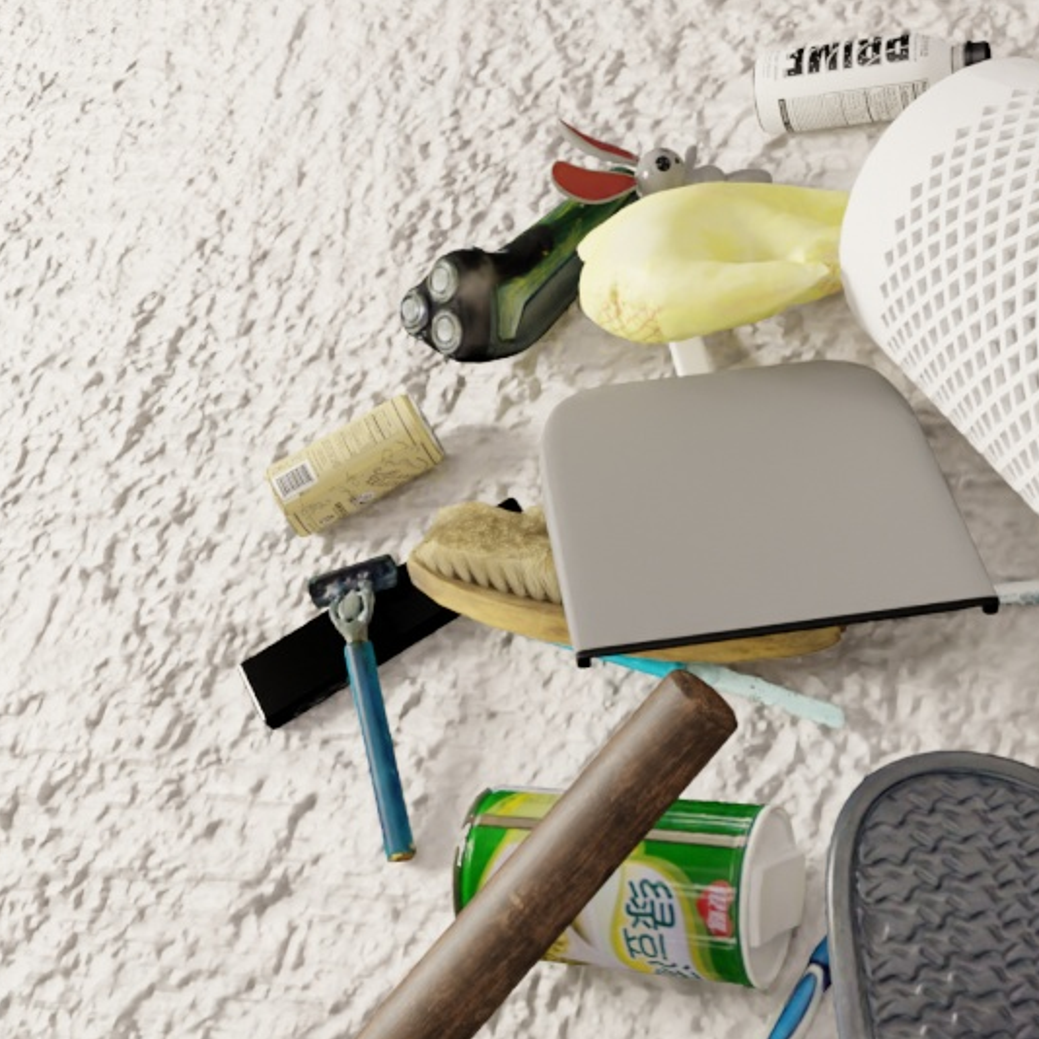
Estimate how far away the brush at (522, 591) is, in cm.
75.6
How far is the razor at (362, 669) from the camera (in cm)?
77.5
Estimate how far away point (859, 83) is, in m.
0.87
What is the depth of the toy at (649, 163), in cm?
87.9
